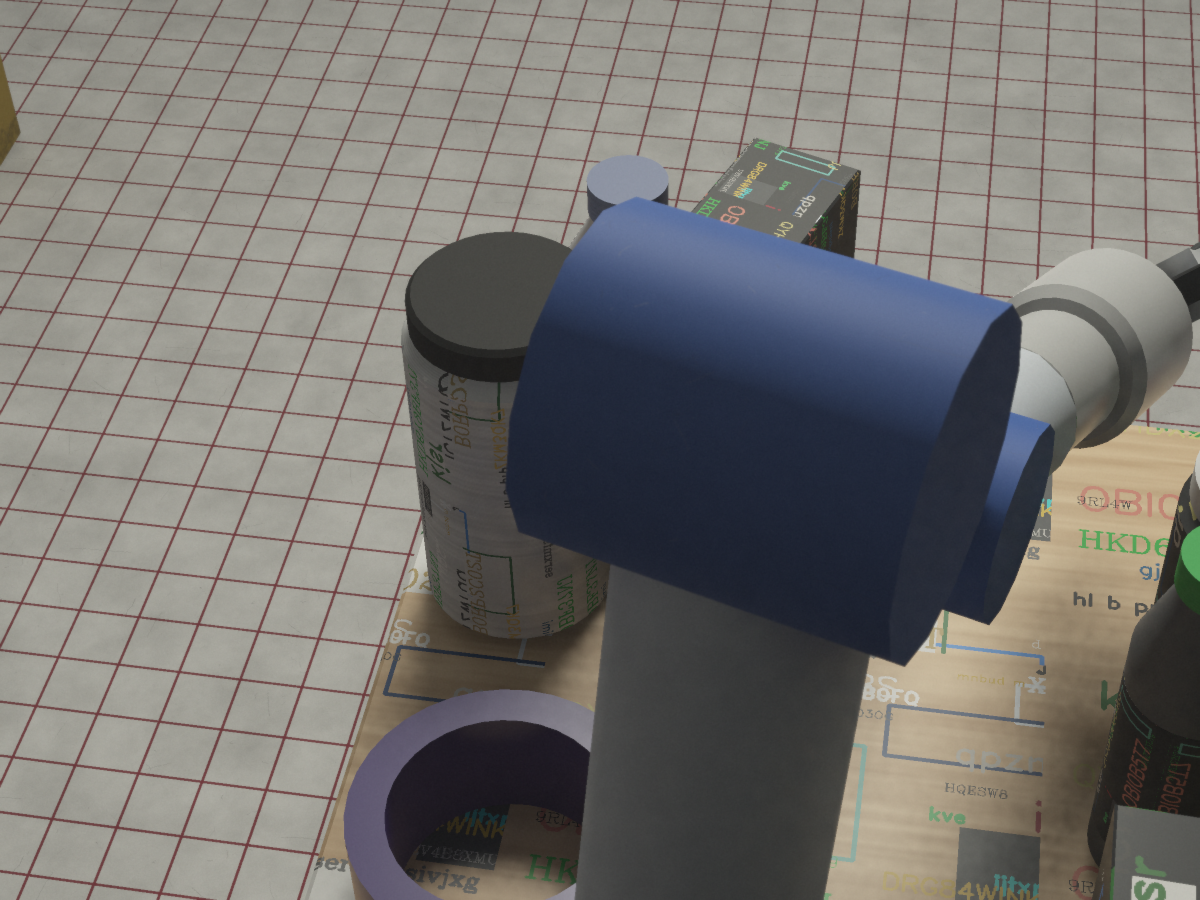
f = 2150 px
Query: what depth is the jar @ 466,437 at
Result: approximately 75 cm
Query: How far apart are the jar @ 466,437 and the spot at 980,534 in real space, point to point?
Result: approximately 21 cm
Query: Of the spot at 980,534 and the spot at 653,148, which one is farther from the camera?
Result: the spot at 653,148
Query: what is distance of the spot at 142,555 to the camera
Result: approximately 170 cm
